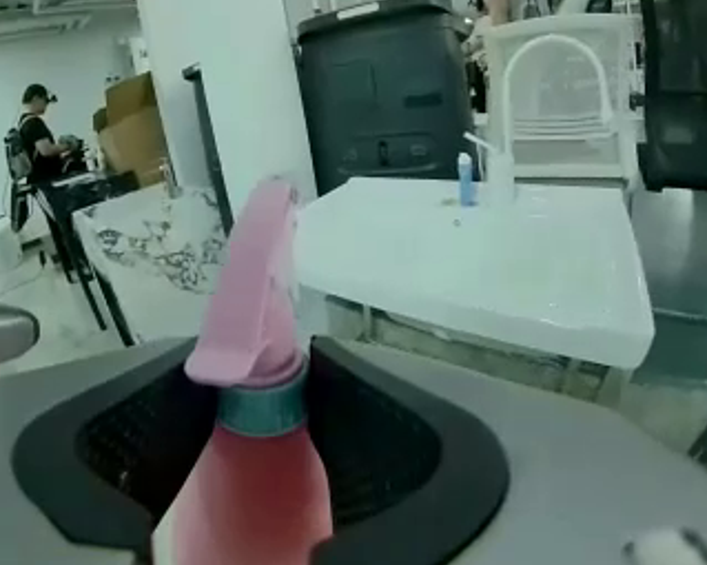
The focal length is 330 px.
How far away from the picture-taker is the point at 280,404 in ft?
0.355

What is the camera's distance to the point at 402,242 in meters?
0.645

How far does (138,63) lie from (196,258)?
3.441 m

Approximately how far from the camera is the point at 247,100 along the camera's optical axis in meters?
0.824

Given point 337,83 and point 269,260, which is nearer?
point 269,260

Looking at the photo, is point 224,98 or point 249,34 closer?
point 249,34

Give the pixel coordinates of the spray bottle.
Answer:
(249,510)

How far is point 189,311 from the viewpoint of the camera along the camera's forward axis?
3.883 ft

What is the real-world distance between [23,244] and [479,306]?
429.8cm

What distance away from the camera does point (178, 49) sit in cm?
125.4

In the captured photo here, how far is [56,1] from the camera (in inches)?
66.24

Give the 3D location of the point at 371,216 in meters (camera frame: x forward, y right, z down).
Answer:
(0.770, 0.043, -0.149)

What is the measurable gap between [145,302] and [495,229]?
3.464 feet

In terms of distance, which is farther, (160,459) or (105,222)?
(105,222)

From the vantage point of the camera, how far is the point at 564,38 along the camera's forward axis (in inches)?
19.73

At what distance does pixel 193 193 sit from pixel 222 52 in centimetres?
51.4

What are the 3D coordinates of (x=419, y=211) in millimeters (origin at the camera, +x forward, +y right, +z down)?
(804, 162, -163)

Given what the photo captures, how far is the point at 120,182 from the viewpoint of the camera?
58.72 inches
